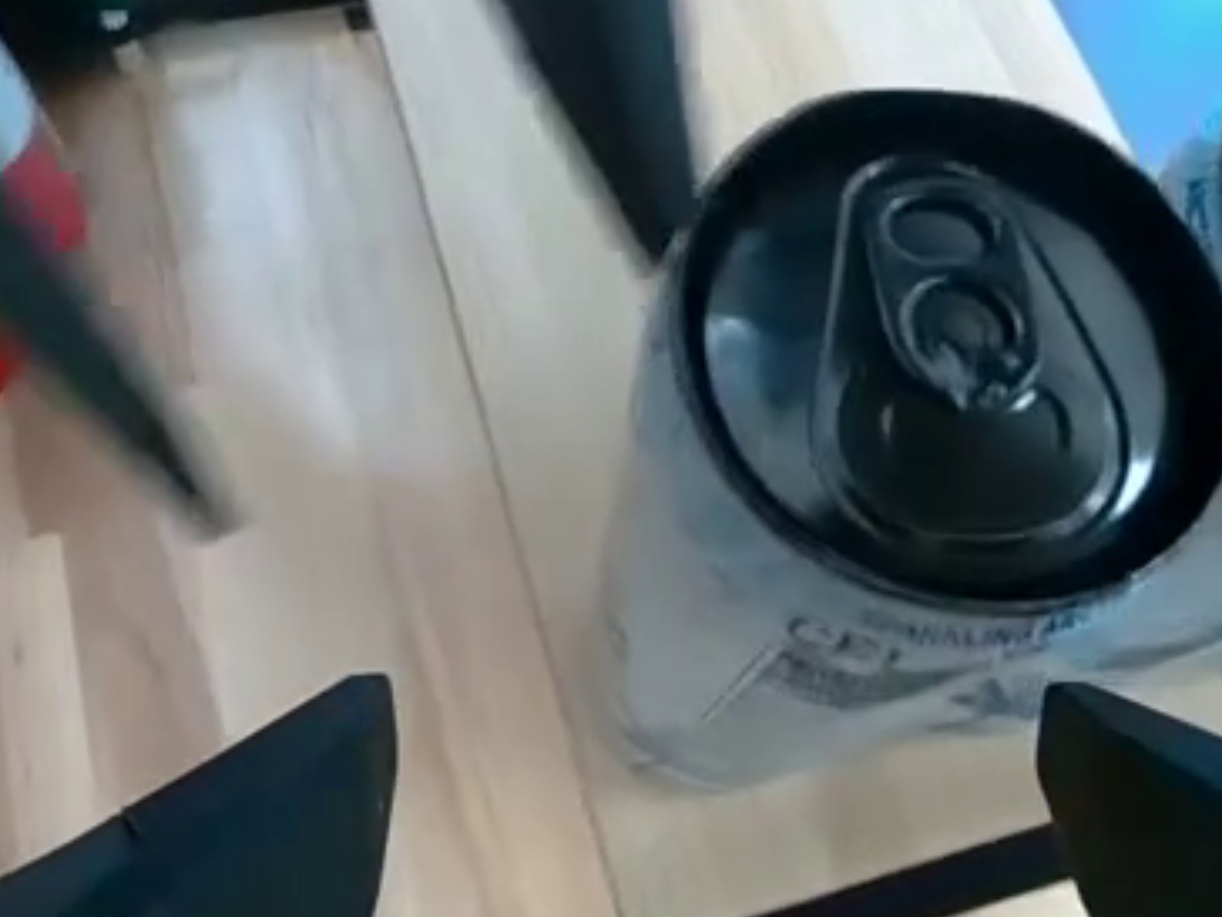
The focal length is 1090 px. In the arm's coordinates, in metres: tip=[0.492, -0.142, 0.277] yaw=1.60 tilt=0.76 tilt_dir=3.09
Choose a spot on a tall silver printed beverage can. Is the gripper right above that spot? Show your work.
Tall silver printed beverage can: at (938, 381)
Spot straight below the gripper: (644, 859)
Gap right in the image ≈ 0.014 m
Gap up in the image ≈ 0.026 m
Image right, in the arm's axes = (cos(yaw), sin(yaw)) = (cos(1.60), sin(1.60)) = (-0.029, 1.000)
Image up, in the arm's axes = (-sin(yaw), cos(yaw)) = (-1.000, -0.029)
Move = gap right · image right + gap up · image up = 0.014 · (-0.029, 1.000) + 0.026 · (-1.000, -0.029) = (-0.026, 0.013) m
Target = tip + move = (0.492, -0.142) + (-0.026, 0.013) = (0.466, -0.129) m
Length of the move = √((-0.026)² + 0.013²) = 0.029 m
Lined up (within 0.02 m)? 0.029 ≥ 0.02, so no
